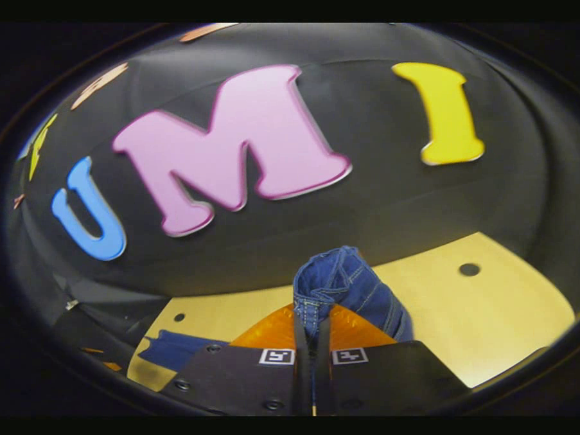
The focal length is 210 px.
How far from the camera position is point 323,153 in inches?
13.37

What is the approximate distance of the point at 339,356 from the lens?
6.0 cm

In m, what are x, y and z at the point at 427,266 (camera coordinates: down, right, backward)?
(0.134, 0.328, -0.400)

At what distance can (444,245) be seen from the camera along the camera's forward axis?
17.07 inches

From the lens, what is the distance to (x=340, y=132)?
32.2cm

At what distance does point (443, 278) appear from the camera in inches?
13.44

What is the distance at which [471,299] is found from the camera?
25.0cm

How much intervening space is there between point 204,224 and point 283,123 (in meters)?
0.28

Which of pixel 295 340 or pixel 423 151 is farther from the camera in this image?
pixel 423 151

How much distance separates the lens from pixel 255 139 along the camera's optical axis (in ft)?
1.09

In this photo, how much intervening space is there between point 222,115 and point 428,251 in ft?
1.94

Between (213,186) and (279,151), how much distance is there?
143mm

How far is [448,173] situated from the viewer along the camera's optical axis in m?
0.34

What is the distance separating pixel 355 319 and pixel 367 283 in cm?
4.3

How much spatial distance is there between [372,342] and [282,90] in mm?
380

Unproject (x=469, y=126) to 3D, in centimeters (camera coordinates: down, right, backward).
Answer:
(-23.2, 37.4, -27.0)

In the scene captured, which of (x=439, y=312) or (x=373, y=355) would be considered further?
(x=439, y=312)

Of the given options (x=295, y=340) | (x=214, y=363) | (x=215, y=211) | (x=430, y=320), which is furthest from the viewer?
(x=215, y=211)

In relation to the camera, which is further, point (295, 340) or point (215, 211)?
point (215, 211)

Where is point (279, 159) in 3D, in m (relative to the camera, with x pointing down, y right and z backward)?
(-0.116, -0.020, -0.347)

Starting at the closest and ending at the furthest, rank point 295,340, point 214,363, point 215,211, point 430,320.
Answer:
1. point 214,363
2. point 295,340
3. point 430,320
4. point 215,211

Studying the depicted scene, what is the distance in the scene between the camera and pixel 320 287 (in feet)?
0.49

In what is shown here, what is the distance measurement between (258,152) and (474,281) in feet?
1.73
